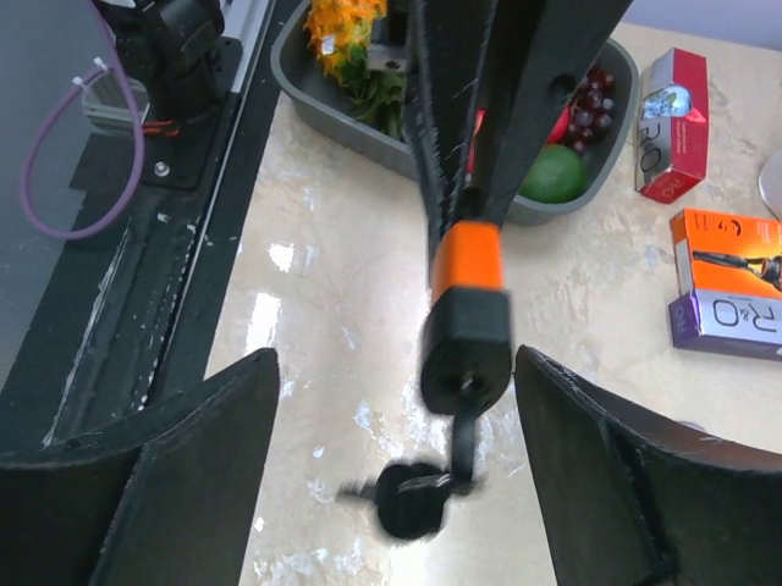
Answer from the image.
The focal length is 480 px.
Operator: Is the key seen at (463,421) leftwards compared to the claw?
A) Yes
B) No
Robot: B) No
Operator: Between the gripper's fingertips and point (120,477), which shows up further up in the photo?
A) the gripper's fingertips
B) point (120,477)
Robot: A) the gripper's fingertips
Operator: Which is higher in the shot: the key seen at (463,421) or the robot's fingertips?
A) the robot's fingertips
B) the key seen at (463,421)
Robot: A) the robot's fingertips
